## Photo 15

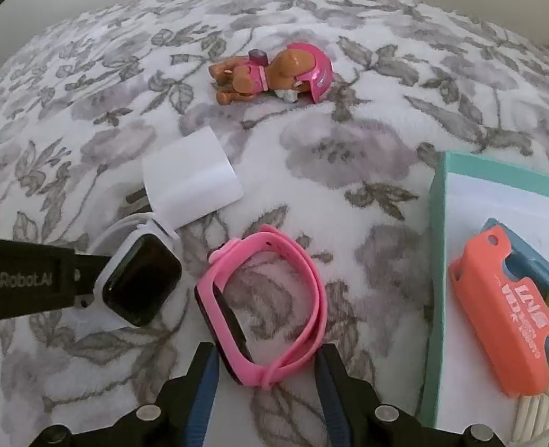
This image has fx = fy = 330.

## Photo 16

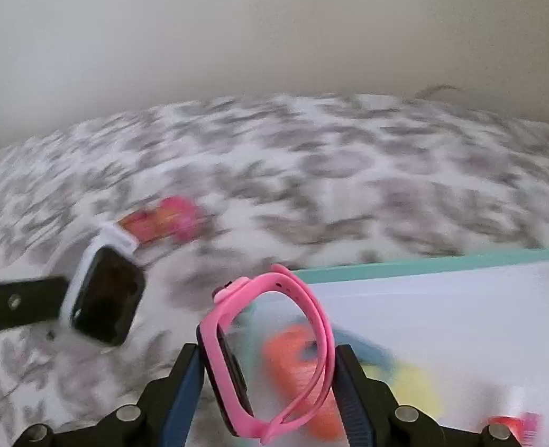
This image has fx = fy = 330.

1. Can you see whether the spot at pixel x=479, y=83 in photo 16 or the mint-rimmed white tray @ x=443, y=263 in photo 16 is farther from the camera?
the spot at pixel x=479, y=83 in photo 16
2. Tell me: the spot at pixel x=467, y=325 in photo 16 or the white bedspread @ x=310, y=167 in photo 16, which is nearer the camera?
the spot at pixel x=467, y=325 in photo 16
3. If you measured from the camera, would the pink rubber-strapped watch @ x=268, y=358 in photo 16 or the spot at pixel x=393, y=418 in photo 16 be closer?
the spot at pixel x=393, y=418 in photo 16
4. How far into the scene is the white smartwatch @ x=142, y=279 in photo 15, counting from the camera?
0.124 meters
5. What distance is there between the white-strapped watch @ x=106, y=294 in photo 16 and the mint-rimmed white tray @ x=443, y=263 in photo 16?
0.196 meters
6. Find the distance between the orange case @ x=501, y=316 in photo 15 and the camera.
0.098 meters
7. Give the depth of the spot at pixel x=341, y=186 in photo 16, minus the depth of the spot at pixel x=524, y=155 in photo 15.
0.128 meters
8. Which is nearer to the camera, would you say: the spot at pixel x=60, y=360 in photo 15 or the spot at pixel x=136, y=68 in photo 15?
the spot at pixel x=60, y=360 in photo 15
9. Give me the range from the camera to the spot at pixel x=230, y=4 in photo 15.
0.331 meters
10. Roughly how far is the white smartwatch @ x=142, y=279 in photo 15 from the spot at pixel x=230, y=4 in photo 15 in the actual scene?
0.358 meters
